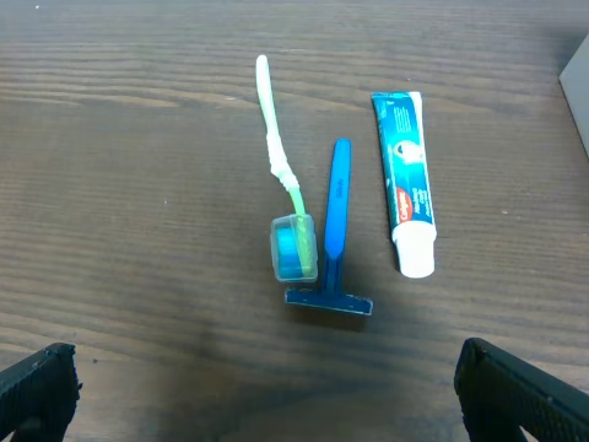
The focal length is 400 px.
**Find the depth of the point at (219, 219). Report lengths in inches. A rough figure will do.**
9 in

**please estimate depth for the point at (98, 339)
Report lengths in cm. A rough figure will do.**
19 cm

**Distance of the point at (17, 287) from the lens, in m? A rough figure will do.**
0.20 m

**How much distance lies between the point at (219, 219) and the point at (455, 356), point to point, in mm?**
141 mm

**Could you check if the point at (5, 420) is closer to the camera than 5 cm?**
no

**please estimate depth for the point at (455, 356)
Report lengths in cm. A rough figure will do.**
19 cm

